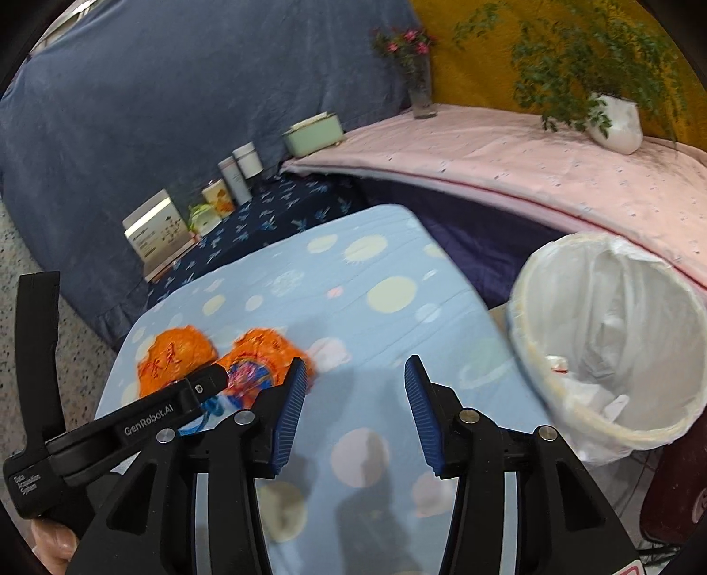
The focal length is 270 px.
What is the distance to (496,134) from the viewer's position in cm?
52.5

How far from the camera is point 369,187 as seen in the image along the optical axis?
2.620 feet

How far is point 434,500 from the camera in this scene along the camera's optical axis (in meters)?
0.14

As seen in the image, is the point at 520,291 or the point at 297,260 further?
the point at 297,260

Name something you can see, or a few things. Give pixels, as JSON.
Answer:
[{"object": "bin", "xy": [614, 336]}]

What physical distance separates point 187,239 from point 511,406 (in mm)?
922

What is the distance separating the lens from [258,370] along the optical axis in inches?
10.13

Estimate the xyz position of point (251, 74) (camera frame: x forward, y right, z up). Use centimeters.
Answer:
(68.9, -37.4, 80.4)

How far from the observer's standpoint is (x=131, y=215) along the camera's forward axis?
0.70 meters

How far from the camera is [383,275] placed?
0.32 m

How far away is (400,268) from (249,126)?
894 millimetres

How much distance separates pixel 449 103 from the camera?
92.7 cm

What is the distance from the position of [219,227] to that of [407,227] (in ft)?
2.26

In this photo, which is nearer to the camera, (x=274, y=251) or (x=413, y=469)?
(x=413, y=469)

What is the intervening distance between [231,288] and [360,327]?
258 millimetres

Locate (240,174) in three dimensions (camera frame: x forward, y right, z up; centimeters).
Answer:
(88.0, -42.7, 45.5)

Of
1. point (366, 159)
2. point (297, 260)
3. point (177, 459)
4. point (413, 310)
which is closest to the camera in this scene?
point (177, 459)

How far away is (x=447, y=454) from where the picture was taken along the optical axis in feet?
0.21
